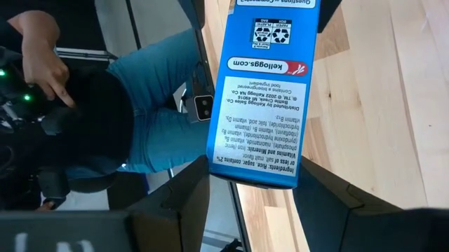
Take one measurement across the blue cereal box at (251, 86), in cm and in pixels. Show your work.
Real size ≈ 4.1 cm
Edge pixels: (217, 82), (308, 95)
Apparent size = sqrt((308 - 217)^2 + (95 - 82)^2) = 92 px
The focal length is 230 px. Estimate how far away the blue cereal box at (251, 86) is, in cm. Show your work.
Distance = focal length * real size / apparent size = 230 * 4.1 / 92 = 10.2 cm
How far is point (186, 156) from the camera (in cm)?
84.7
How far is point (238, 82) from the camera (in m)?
0.103
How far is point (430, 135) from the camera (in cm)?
23.6
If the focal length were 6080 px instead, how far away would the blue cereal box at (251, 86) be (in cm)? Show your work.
Distance = focal length * real size / apparent size = 6080 * 4.1 / 92 = 271.0 cm
